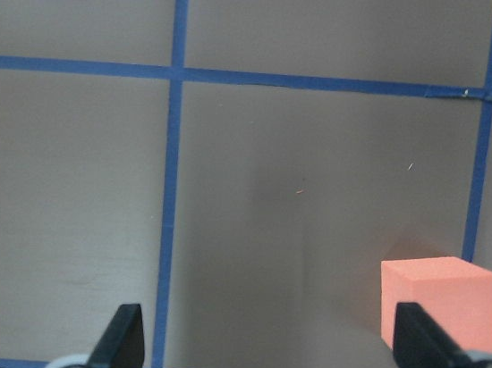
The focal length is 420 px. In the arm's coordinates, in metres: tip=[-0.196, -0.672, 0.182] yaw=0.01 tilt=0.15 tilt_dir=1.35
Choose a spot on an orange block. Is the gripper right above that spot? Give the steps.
Orange block: at (455, 290)
Going straight down, the gripper lands at: (249, 247)
Error right in the picture ≈ 0.134 m
Error up in the picture ≈ -0.022 m
Picture right, in the arm's axes = (cos(yaw), sin(yaw)) = (cos(0.01), sin(0.01)) = (1.000, 0.010)
Picture up, in the arm's axes = (-sin(yaw), cos(yaw)) = (-0.010, 1.000)
Move = error right × picture right + error up × picture up = 0.134 × (1.000, 0.010) + (-0.022) × (-0.010, 1.000) = (0.134, -0.021) m
New position = tip + move = (-0.196, -0.672) + (0.134, -0.021) = (-0.062, -0.693) m
Length of the move = √(0.134² + (-0.021)²) = 0.136 m
Lined up (within 0.02 m)? 0.136 ≥ 0.02, so no
